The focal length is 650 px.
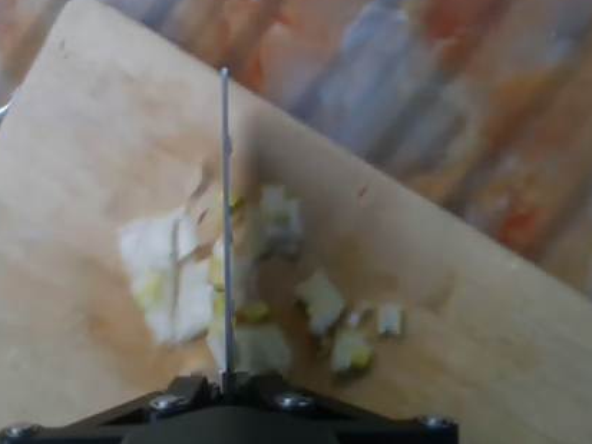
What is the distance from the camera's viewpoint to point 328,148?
0.280 metres

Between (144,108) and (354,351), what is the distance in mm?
139

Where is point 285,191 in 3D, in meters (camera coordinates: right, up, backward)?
(-0.004, 0.013, -0.279)

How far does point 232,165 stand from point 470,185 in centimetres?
10.6

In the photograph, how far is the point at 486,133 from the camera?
29.4cm

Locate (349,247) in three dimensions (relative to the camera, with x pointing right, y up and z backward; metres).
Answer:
(0.023, -0.011, -0.281)

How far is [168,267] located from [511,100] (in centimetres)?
16.7

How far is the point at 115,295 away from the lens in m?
0.283

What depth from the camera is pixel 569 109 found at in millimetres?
293

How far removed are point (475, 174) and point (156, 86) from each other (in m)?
0.145

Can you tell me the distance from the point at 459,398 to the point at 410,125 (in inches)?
4.73

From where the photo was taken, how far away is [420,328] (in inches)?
11.17

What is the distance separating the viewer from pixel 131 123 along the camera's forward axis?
0.277m

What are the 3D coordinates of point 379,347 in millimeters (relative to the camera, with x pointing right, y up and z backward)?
(35, -54, -284)

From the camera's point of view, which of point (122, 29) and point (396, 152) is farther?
point (396, 152)

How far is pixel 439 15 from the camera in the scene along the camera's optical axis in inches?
11.39

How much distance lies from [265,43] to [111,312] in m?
0.139

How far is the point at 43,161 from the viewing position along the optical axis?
27.8 cm

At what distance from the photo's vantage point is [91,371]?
0.937 feet
